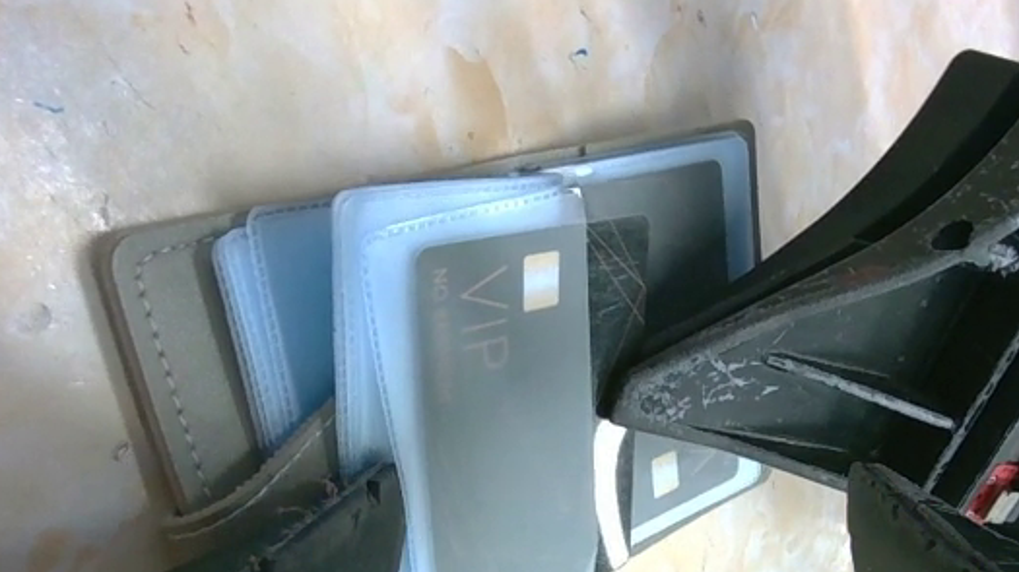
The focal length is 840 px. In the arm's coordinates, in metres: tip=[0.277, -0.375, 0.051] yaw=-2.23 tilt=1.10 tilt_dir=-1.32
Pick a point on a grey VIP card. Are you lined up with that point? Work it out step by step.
Grey VIP card: pixel (501, 309)
Going straight down, the gripper lands at: (523, 467)
Error right in the image: about -0.010 m
Error up in the image: about 0.032 m
Image right, in the arm's axes = (cos(yaw), sin(yaw)) = (cos(-2.23), sin(-2.23)) = (-0.612, -0.790)
Image up, in the arm's axes = (-sin(yaw), cos(yaw)) = (0.790, -0.612)
Move = error right * image right + error up * image up = -0.010 * (-0.612, -0.790) + 0.032 * (0.790, -0.612) = (0.031, -0.012) m
Target = tip + move = (0.277, -0.375) + (0.031, -0.012) = (0.308, -0.387) m
Length of the move = sqrt(0.031^2 + (-0.012)^2) = 0.033 m
Lined up (within 0.02 m)? 0.033 >= 0.02, so no
